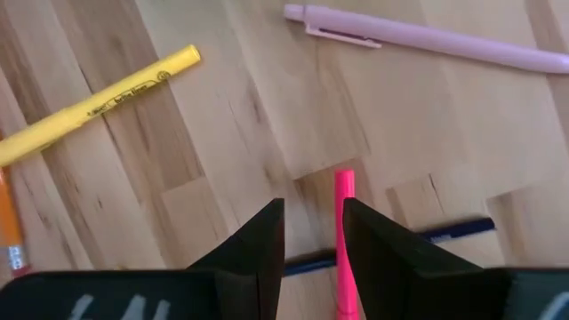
Q: The gripper should point straight at the yellow pen near (40, 134). How far must it move in each in-plane direction? Reply in plain English.
A: 0.143 metres left and 0.015 metres up to line up with the yellow pen near (40, 134).
Q: Relative to the gripper, how far over to the left or right is the orange pencil? Tell me briefly.
A: It's 0.174 metres left.
Q: what's the forward distance to the pale pink pen near (360, 29) from the fingertips along the gripper's axis
Tell me briefly.
A: Something like 0.063 metres.
Q: My fingers vs the pale pink pen near (360, 29): how far apart, left to right? Tell me briefly.
A: From here, 0.025 metres right.
Q: distance camera the yellow pen near (40, 134)
Tell me briefly.
A: About 0.151 metres.
Q: In image space from the wrist cam, does the gripper go up or down toward the orange pencil? Tell me briefly.
A: Move down in the image.
